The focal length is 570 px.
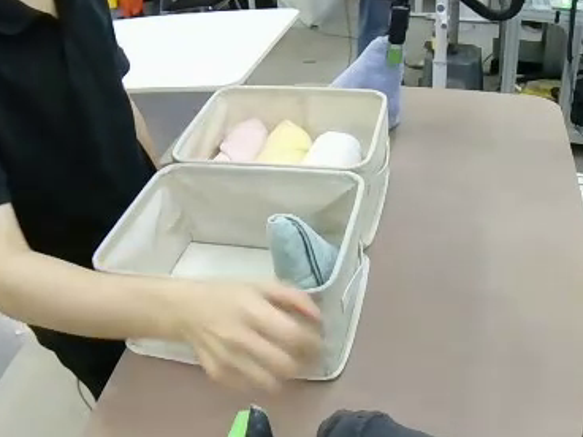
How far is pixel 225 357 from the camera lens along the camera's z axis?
1.592 ft

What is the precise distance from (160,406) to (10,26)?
469 millimetres

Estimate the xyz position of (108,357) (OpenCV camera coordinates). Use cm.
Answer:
(-29.7, 21.7, 87.5)

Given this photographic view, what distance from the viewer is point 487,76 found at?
123.81 inches

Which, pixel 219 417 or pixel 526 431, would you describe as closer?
pixel 526 431

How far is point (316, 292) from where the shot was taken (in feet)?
1.787

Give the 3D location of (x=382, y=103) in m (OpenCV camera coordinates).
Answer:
(0.134, -0.174, 0.846)

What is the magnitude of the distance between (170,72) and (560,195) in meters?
1.013

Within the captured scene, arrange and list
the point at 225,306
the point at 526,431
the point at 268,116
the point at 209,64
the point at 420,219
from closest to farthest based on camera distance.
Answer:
1. the point at 225,306
2. the point at 526,431
3. the point at 420,219
4. the point at 268,116
5. the point at 209,64

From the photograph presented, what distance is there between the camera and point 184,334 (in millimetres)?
507

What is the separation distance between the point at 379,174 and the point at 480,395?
1.161ft

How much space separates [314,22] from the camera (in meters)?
4.264

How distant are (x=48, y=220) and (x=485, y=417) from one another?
1.912 feet

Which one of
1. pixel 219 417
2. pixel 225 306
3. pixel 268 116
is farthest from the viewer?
pixel 268 116

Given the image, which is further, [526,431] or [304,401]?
[304,401]

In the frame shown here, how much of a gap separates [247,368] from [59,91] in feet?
1.364

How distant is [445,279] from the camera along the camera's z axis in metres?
0.734

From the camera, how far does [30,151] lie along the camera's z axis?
64.6 centimetres

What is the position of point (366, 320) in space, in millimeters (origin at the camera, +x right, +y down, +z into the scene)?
(91, 126, 695)

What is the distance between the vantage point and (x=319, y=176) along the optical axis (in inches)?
28.40

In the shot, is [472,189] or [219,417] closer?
[219,417]

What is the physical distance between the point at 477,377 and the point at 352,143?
0.448 meters

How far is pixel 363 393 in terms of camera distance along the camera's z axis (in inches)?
24.05
